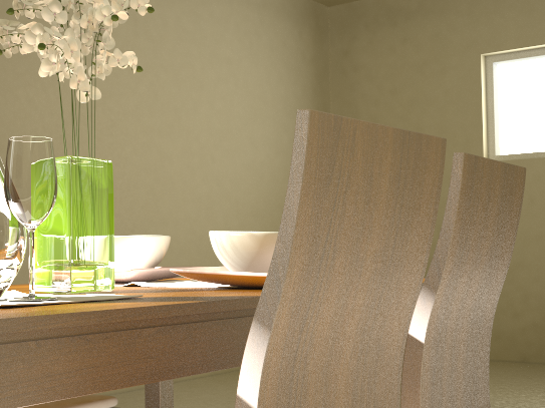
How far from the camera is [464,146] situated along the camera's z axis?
7.04 metres

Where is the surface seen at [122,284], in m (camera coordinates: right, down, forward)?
(-0.34, 0.18, 1.99)

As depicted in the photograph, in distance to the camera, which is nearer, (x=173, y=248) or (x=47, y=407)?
(x=47, y=407)

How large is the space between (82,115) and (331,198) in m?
4.52

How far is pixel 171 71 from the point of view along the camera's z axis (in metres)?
6.05

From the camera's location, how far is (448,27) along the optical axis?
7.15 m

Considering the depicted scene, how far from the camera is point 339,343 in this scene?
1.14m

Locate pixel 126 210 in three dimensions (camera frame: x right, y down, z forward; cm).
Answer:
(-93, 4, 564)

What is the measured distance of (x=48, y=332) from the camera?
1.04m

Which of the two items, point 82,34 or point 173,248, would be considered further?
point 173,248

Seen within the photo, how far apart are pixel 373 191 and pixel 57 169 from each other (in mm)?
727

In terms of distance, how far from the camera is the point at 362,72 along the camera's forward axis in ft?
24.9

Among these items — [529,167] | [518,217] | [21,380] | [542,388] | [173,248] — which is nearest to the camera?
[21,380]

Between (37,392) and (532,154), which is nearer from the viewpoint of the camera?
(37,392)

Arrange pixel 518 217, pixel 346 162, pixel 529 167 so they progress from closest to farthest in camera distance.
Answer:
1. pixel 346 162
2. pixel 518 217
3. pixel 529 167

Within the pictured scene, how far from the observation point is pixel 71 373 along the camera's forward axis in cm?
106

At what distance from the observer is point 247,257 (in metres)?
1.65

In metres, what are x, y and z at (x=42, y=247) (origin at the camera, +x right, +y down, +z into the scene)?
(-0.43, 0.08, 1.64)

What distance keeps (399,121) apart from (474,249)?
5889 mm

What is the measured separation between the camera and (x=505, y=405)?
4.88 metres

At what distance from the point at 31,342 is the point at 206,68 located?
18.0 ft

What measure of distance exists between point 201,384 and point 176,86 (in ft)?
6.62

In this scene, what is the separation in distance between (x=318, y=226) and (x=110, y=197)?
75 centimetres
